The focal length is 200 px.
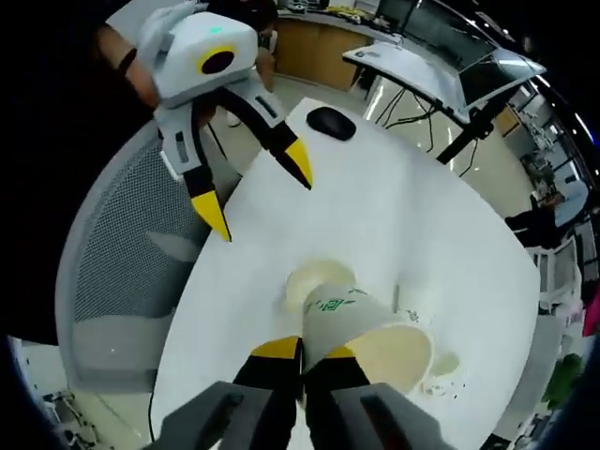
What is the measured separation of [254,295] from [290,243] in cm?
9.1

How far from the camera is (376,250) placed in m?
0.294

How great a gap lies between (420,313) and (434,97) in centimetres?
36.0

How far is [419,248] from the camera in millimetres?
303

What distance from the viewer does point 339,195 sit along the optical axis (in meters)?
0.311

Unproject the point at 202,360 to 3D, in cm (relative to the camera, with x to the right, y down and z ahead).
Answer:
(-14.6, 18.1, 23.0)

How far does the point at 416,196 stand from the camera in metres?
0.329

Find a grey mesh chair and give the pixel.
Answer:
(123, 273)

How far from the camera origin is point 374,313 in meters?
0.082

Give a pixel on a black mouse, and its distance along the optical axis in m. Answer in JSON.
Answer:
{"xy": [329, 121], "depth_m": 0.329}

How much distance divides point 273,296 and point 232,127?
4.505ft

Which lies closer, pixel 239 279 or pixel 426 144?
pixel 239 279

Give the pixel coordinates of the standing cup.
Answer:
[320, 282]

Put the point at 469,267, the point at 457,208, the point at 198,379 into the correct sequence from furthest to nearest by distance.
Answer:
the point at 457,208, the point at 469,267, the point at 198,379

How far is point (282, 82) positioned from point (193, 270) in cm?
186.2

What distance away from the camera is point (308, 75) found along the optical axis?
4.357 ft

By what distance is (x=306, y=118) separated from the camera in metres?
0.351

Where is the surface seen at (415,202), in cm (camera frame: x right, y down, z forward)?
(22.0, -7.3, 32.5)

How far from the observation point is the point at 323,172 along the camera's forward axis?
319 mm

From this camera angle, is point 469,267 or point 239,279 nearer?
point 239,279
